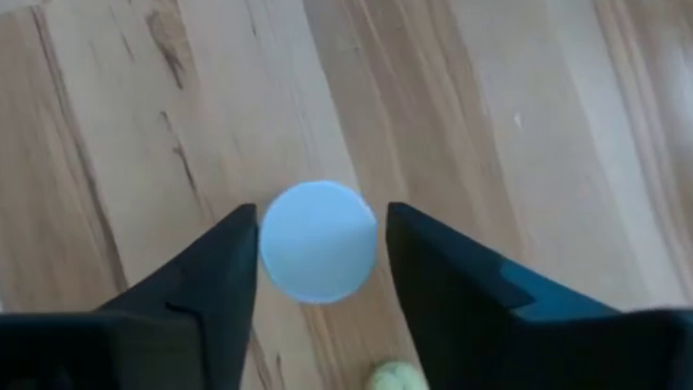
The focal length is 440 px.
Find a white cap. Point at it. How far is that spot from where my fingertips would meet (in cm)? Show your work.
Where the fingertips would meet: pixel (329, 222), depth ≈ 10.9 cm
White cap: pixel (320, 220), depth ≈ 10.0 cm
Forward = object depth - fingertip depth = 10.0 - 10.9 = -0.9 cm
Right of the fingertips ≈ -0.3 cm
Down from the fingertips ≈ -0.2 cm
Distance = sqrt(forward^2 + right^2 + down^2) = sqrt((-0.9)^2 + (-0.3)^2 + (-0.2)^2) = 1.0 cm
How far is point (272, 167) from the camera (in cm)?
15.9
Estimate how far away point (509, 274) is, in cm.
6.8
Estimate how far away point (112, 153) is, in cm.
15.8
